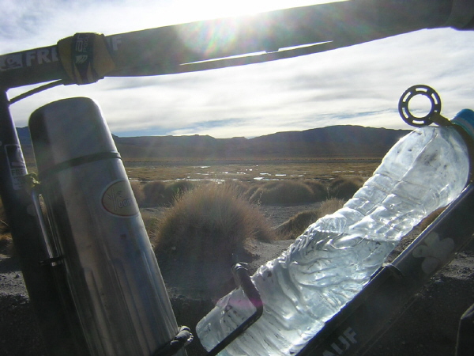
Input: Could you tell me the width of the thermos flask lid at (69,133)? I need it in inches.
Output: Around 2.9in.
Input: What's the range from the camera to the thermos flask lid at (69,133)? I need it in inches.
Output: Around 22.2in.
